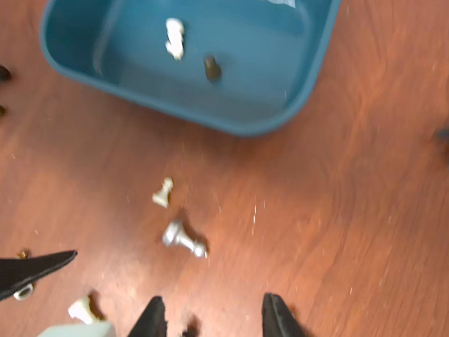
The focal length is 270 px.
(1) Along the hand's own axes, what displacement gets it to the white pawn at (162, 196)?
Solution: Left 0.055 m, down 0.055 m, forward 0.153 m.
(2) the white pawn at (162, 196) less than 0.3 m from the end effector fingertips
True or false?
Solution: True.
